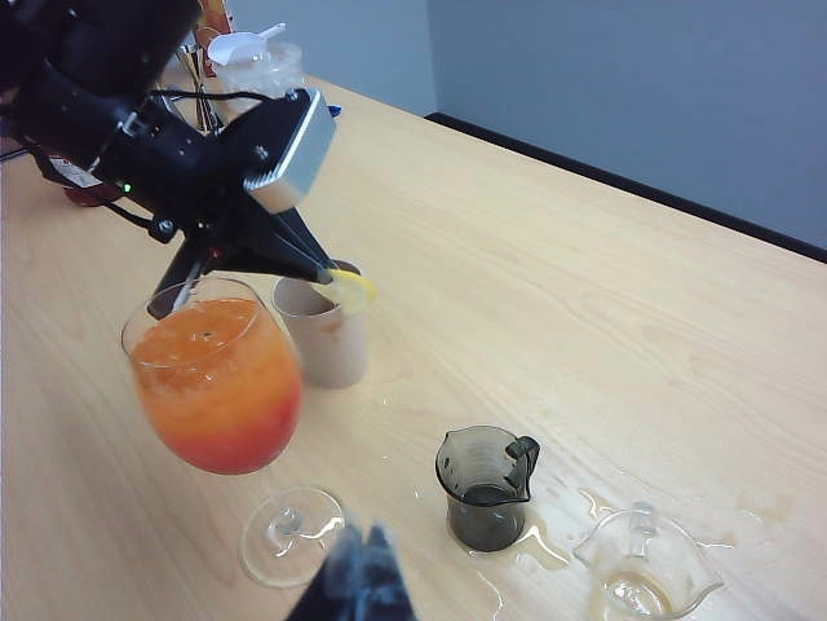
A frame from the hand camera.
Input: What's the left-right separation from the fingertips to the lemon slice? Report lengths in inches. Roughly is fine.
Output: left 2 inches
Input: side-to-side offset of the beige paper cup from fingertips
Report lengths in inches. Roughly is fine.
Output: left 3 inches
